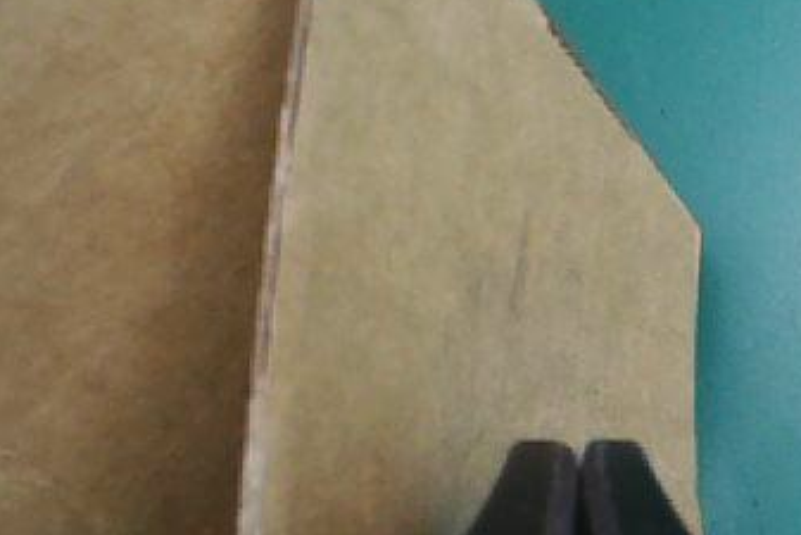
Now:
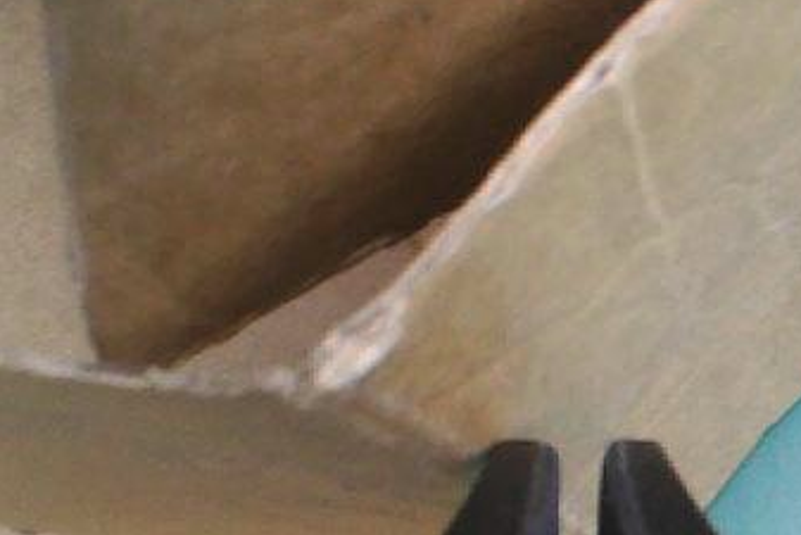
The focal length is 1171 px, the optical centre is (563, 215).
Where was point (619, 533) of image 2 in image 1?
on the gripper
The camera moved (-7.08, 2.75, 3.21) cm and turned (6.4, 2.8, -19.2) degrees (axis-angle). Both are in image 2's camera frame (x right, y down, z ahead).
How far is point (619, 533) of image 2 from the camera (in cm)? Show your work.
Match in image 1: it moves with the camera, so can't triangulate
Depth ≈ 9.9 cm
